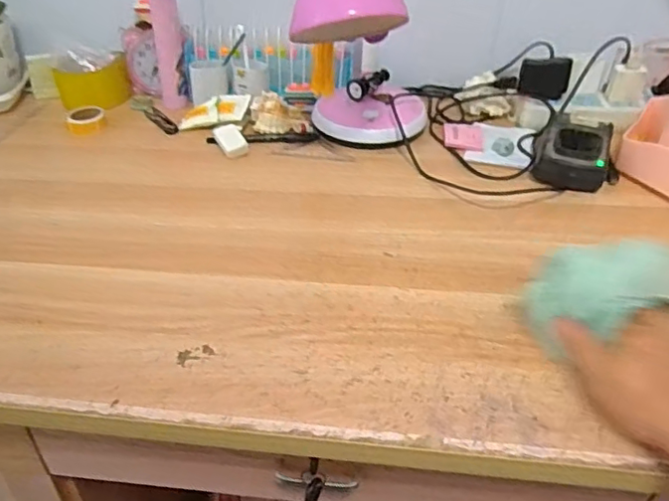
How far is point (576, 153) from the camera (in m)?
0.60
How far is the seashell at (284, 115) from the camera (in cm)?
73.7
